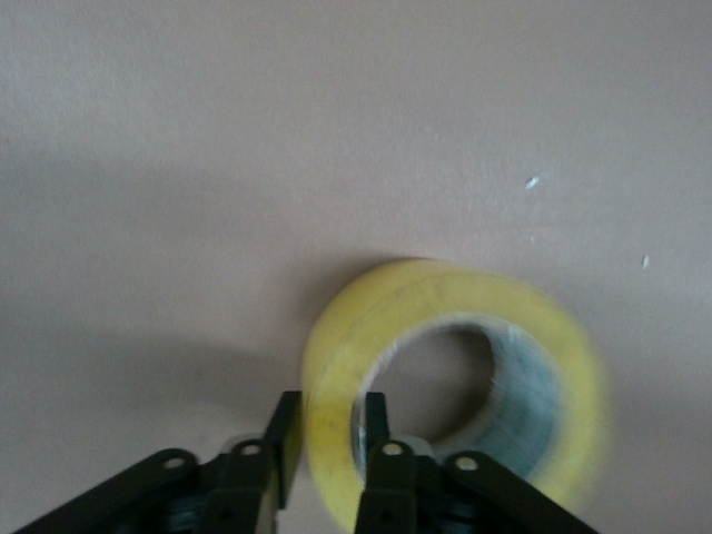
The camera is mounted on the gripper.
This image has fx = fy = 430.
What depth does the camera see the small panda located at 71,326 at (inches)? I can't answer that: there isn't a small panda in the photo.
So how far is the point at 577,193 from the point at 512,366 (inches)? 3.4 inches.
Give me the depth of the tape located at 445,368. I need it in inches. 7.9 inches.
